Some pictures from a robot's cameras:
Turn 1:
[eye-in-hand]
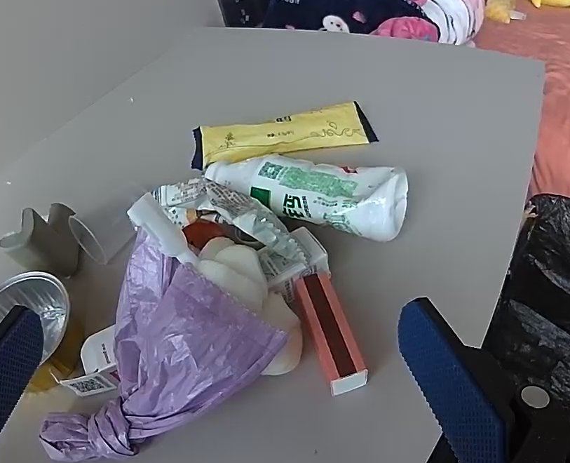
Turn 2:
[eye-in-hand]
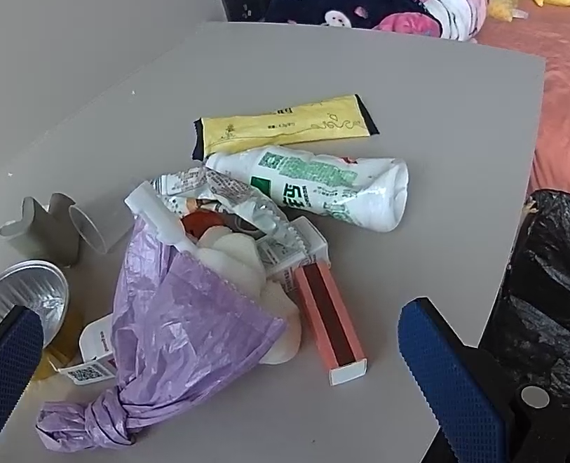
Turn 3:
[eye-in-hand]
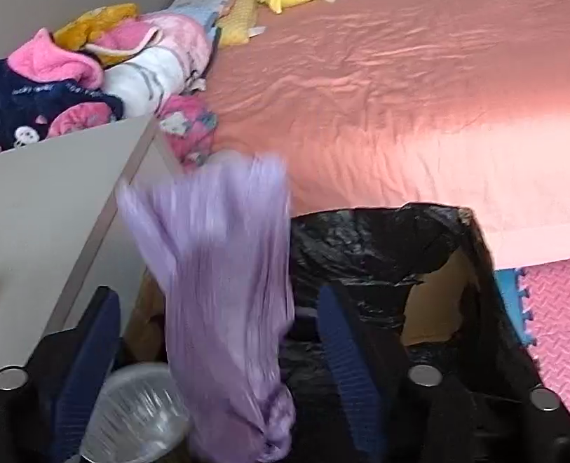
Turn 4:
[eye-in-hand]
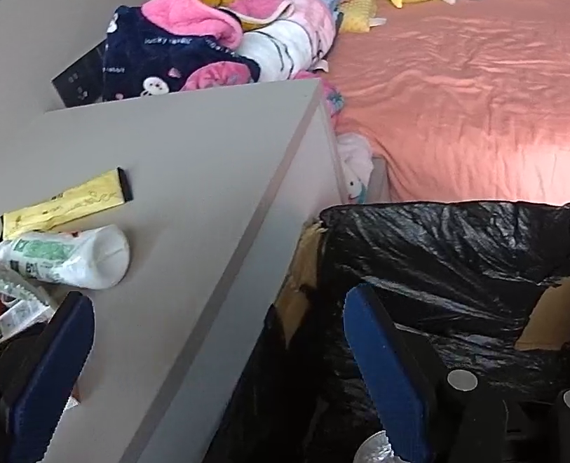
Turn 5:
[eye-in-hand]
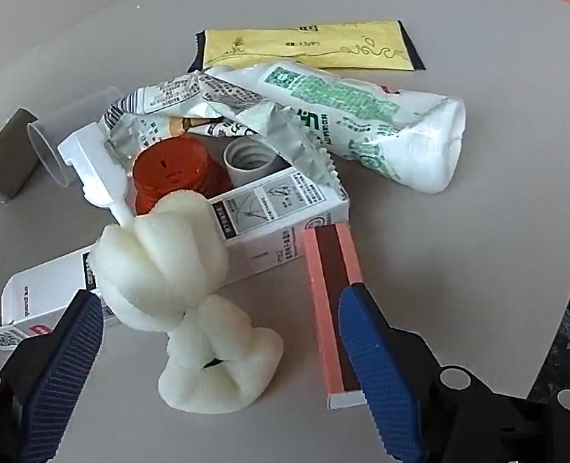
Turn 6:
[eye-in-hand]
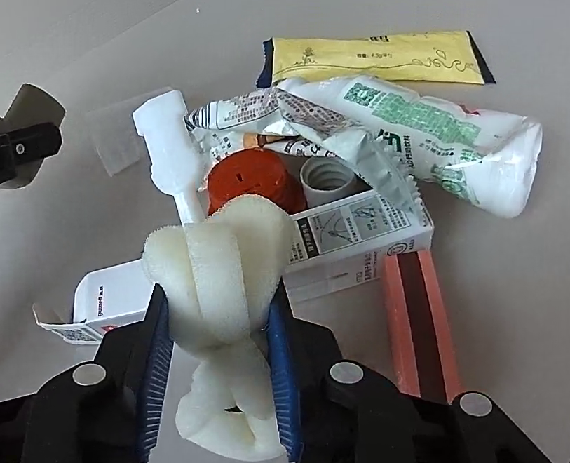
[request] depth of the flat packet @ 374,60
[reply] 9.4 inches
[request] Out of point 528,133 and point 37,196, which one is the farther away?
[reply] point 37,196
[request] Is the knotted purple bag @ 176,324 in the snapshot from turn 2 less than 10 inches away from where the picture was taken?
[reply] yes
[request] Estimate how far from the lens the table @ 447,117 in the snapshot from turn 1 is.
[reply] 13.5 inches
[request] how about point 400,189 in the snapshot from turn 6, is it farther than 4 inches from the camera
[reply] yes
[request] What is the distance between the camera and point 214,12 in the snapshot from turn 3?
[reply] 48.5 inches
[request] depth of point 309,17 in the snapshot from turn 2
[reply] 24.7 inches
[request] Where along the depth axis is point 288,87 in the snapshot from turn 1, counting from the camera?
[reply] 16.6 inches
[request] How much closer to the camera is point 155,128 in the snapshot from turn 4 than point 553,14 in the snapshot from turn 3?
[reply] 17.0 inches
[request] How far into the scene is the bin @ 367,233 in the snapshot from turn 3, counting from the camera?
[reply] 15.6 inches
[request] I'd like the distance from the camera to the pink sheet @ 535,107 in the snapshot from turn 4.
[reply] 30.2 inches
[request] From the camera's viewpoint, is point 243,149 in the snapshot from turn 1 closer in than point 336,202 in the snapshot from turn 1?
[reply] no
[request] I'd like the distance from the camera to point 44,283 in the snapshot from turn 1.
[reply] 9.8 inches
